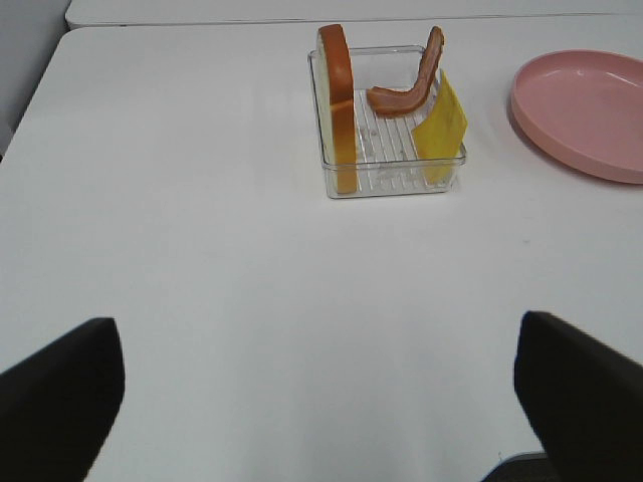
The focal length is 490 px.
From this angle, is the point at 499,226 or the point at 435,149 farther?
the point at 435,149

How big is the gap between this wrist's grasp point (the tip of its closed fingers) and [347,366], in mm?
268

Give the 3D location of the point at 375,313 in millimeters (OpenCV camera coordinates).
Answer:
(45, 77, 404)

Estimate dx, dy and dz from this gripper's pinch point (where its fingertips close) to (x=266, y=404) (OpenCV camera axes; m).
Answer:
(-0.038, 0.101, 0.236)

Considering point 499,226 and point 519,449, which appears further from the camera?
point 499,226

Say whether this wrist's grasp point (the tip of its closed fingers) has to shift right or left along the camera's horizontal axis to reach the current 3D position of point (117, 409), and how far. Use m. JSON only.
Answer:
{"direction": "left", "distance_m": 0.048}

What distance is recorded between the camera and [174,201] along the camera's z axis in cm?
47.9

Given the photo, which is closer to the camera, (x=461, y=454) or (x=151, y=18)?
(x=461, y=454)

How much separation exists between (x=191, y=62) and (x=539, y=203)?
441 mm

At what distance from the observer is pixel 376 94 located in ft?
1.874

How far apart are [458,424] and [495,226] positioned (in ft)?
0.629

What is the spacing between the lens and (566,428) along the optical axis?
10.2 cm

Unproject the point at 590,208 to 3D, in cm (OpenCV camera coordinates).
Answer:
(26.1, -1.0, 48.2)

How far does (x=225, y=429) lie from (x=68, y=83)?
1.506ft

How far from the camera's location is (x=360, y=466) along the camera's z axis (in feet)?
1.085

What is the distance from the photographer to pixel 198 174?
0.504 metres

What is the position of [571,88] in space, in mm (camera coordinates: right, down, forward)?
(299, -155, 594)

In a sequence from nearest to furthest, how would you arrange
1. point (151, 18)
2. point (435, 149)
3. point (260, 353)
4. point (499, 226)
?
1. point (260, 353)
2. point (499, 226)
3. point (435, 149)
4. point (151, 18)

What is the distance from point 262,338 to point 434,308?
14.2 cm

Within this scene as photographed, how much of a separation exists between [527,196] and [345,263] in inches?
7.88

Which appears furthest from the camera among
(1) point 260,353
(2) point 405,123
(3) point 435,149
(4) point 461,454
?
(2) point 405,123

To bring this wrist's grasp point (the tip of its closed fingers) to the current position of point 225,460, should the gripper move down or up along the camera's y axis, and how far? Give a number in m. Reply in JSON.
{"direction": "down", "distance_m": 0.129}

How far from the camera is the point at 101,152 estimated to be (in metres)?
0.522

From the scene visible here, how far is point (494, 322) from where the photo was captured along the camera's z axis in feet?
1.316

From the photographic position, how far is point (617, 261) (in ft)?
1.450

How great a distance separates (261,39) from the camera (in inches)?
26.17

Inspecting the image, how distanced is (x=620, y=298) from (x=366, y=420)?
24.0cm
